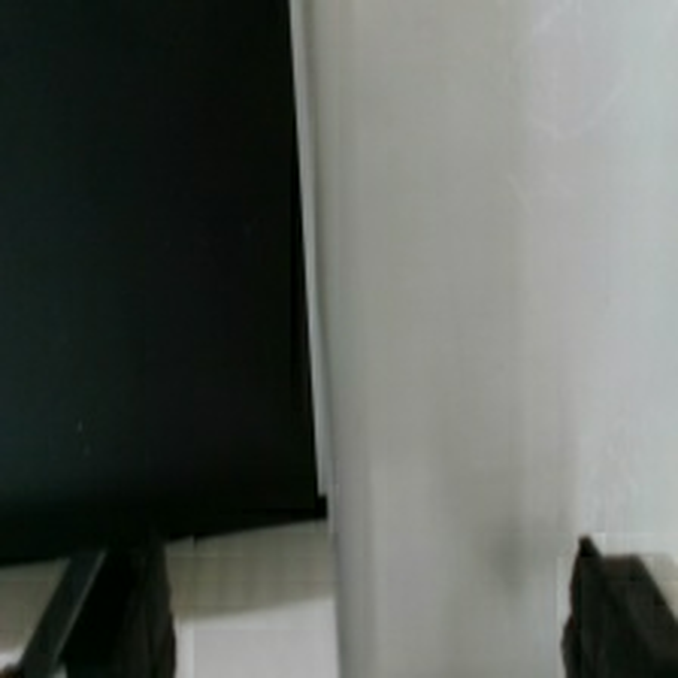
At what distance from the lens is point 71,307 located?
0.168m

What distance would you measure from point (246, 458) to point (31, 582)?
7.8 centimetres

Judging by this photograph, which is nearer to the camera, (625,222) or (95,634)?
(95,634)

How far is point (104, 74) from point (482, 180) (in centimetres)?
13.0

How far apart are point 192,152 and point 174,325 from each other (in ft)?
0.116

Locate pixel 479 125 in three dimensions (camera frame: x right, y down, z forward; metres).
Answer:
(0.049, -0.041, 0.168)

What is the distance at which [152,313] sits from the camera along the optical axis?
172mm

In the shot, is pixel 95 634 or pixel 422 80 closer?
pixel 95 634

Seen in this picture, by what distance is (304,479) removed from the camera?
187 millimetres

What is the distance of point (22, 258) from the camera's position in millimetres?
164

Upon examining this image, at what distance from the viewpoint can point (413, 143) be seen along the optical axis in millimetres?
165

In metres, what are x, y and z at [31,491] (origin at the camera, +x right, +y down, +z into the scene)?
(-0.113, 0.033, 0.176)

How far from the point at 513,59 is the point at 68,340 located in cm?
16.6

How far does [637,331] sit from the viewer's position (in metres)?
0.181

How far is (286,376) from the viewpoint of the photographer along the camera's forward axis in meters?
0.181

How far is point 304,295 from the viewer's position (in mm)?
176
